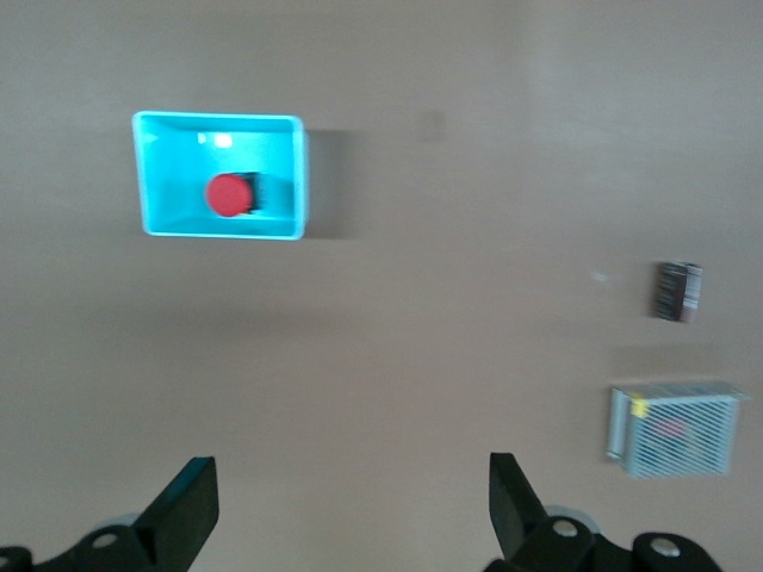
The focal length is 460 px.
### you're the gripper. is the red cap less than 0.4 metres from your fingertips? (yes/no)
yes

